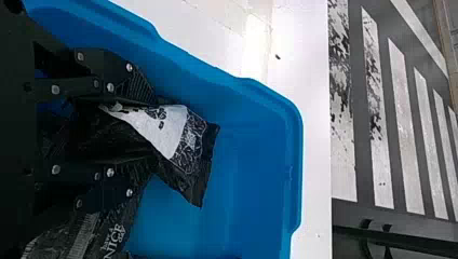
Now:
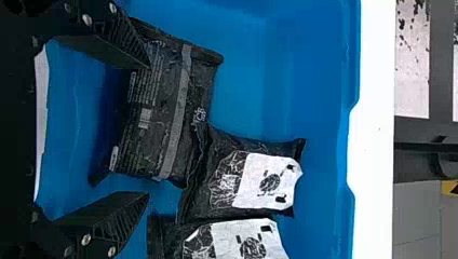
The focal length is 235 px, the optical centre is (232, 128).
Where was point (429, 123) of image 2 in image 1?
[357, 206]
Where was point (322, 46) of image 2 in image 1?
[267, 161]
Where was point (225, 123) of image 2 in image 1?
[153, 239]
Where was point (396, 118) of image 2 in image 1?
[333, 201]
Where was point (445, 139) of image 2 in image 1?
[371, 223]
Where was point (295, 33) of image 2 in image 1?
[242, 142]
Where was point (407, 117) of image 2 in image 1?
[340, 199]
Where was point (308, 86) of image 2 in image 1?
[251, 200]
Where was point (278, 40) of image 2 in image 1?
[224, 145]
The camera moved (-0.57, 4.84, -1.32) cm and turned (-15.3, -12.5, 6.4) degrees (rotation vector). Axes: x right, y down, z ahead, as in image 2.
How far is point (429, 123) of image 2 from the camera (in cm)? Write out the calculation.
Match in image 1: (357, 206)
Lens distortion: small
With the camera's turn undone = (357, 206) rotated by (15.3, 12.5, -6.4) degrees = (430, 129)
Disparity in y = 129 - 123 = 6 px, too small to triangulate
Depth: about 170.7 cm
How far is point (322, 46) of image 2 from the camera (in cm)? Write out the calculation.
Match in image 1: (267, 161)
Lens distortion: small
With the camera's turn undone = (267, 161) rotated by (15.3, 12.5, -6.4) degrees = (322, 90)
Disparity in y = 90 - 46 = 44 px
Pixels from centre = 90 - 128 = -38 px
Depth = (focal length * move down - pixels from centre * move ahead) / disparity = (235 * 4.84 - (-38) * (-1.32)) / 44 = (1137.4 - 50.16) / 44 = 1087.24 / 44 = 24.7 cm
